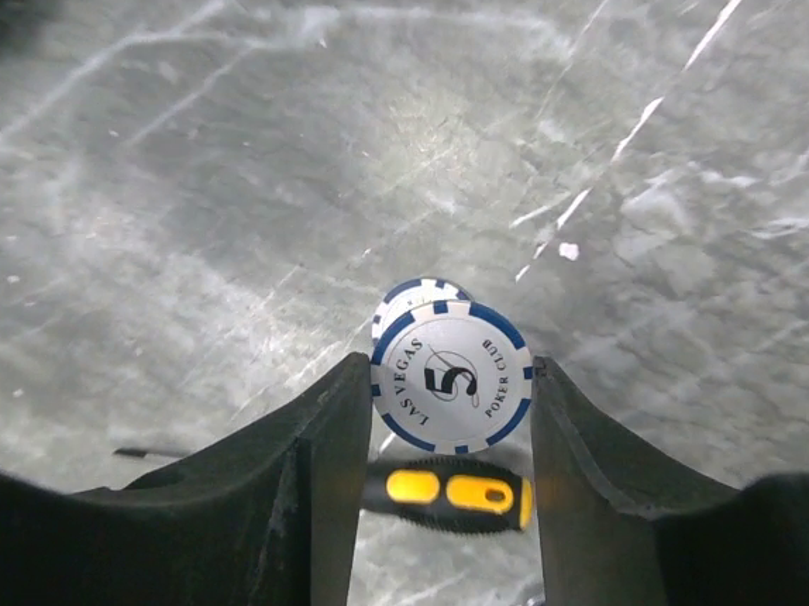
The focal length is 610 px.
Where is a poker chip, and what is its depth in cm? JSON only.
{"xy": [453, 372], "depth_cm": 14.9}
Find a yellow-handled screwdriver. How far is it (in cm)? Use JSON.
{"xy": [453, 493], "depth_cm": 20.8}
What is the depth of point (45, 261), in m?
0.228
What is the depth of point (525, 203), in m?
0.220
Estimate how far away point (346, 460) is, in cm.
11.8
